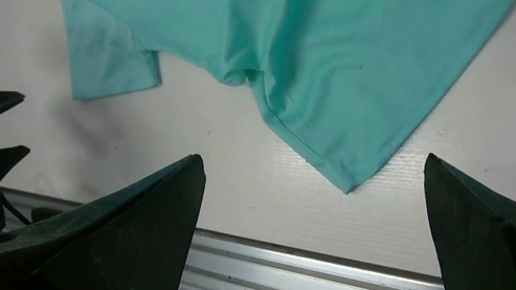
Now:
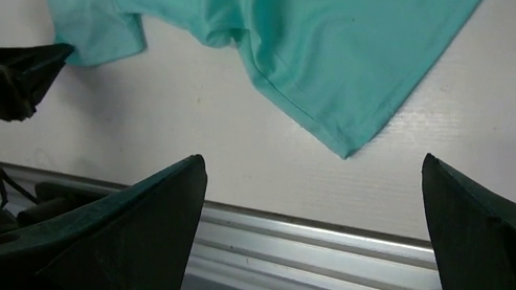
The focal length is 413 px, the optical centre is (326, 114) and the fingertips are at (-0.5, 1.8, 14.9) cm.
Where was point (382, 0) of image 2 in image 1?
[387, 51]
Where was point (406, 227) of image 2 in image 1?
[403, 260]
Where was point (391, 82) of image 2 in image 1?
[393, 124]
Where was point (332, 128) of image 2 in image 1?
[337, 164]
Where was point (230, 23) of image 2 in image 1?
[247, 64]
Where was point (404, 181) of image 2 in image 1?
[402, 216]
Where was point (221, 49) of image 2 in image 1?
[236, 87]
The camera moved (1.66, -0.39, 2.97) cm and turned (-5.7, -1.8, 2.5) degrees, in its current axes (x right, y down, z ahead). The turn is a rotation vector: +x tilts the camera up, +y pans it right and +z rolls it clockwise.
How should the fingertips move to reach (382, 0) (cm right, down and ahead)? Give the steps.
Same point in image 1: (387, 51)
Lens distortion: small
With the camera's turn undone = (387, 51) rotated by (5.7, 1.8, -2.5) degrees = (398, 5)
Parallax in x = 398 − 382 = 16 px
Pixels from centre = 398 − 326 = 72 px
Depth = (focal length × move right − pixels from centre × move ahead) / parallax = (413 × 1.66 − 72 × 2.97) / 16 = (685.58 − 213.84) / 16 = 471.74 / 16 = 29.5 cm
Right of the camera = (x − centre x) × depth / focal length = (382 − 326) × 29.5 / 413 = 4.0 cm
Down from the camera = (y − centre y) × depth / focal length = (0 − 114) × 29.5 / 413 = -8.1 cm
From the fingertips = (right, down, depth) − fingertips = (4.0, -8.1, 29.5) − (-0.5, 1.8, 14.9) = (4.5, -9.9, 14.6) cm
Between the fingers? no
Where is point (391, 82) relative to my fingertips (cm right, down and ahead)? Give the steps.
Same point in image 1: (393, 124)
Lens distortion: small
With the camera's turn undone = (393, 124) rotated by (5.7, 1.8, -2.5) degrees = (406, 80)
Parallax in x = 406 − 391 = 15 px
Pixels from centre = 406 − 326 = 80 px
Depth = (focal length × move right − pixels from centre × move ahead) / parallax = (413 × 1.66 − 80 × 2.97) / 15 = (685.58 − 237.6) / 15 = 447.98 / 15 = 29.9 cm
Right of the camera = (x − centre x) × depth / focal length = (391 − 326) × 29.9 / 413 = 4.7 cm
Down from the camera = (y − centre y) × depth / focal length = (82 − 114) × 29.9 / 413 = -2.3 cm
From the fingertips = (right, down, depth) − fingertips = (4.7, -2.3, 29.9) − (-0.5, 1.8, 14.9) = (5.2, -4.1, 15.0) cm
Between the fingers? no
